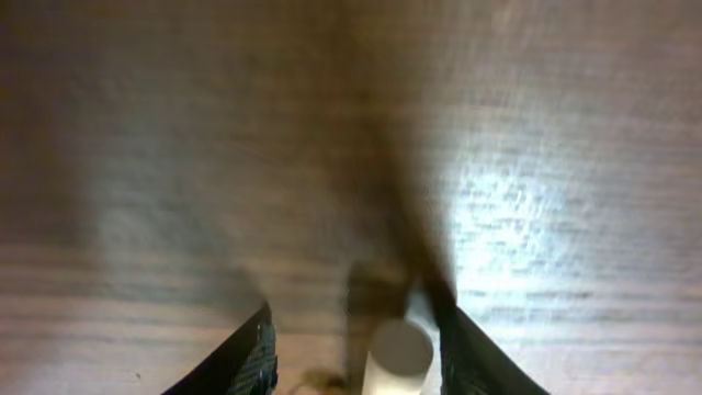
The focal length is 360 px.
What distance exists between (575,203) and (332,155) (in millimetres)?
53

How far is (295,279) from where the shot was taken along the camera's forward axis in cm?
8.8

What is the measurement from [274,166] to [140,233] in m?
0.036

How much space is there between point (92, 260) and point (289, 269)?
1.84 inches

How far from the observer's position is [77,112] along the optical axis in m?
0.064

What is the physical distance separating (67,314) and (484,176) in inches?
4.38

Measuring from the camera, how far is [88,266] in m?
0.085

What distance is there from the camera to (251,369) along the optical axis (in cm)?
7.4

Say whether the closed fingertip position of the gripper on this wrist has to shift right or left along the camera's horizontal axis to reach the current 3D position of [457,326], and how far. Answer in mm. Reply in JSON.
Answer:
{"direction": "right", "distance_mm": 25}

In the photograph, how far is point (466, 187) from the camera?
7.4 cm

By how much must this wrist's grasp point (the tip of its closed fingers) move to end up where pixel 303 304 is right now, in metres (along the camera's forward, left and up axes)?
(-0.001, 0.011, 0.006)

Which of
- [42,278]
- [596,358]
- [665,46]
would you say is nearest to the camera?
[665,46]

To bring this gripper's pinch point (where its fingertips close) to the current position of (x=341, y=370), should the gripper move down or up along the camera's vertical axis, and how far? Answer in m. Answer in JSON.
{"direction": "down", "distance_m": 0.019}

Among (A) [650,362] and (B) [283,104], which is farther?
(A) [650,362]

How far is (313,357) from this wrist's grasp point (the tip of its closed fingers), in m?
0.020

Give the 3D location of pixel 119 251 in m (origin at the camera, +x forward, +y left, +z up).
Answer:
(0.082, 0.053, -0.013)

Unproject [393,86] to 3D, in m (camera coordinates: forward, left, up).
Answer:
(0.062, -0.008, 0.019)

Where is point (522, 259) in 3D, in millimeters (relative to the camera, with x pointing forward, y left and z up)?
(85, -42, -15)

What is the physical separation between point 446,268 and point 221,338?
66 millimetres

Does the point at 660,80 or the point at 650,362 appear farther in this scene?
the point at 650,362

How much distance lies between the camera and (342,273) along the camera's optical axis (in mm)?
87

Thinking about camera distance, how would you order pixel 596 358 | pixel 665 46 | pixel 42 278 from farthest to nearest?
1. pixel 596 358
2. pixel 42 278
3. pixel 665 46

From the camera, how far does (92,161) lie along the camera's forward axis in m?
0.069

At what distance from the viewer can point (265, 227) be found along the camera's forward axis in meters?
0.079

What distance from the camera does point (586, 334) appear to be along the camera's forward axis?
0.335 feet

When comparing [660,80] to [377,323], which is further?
[377,323]

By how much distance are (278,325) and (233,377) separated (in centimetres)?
3.5
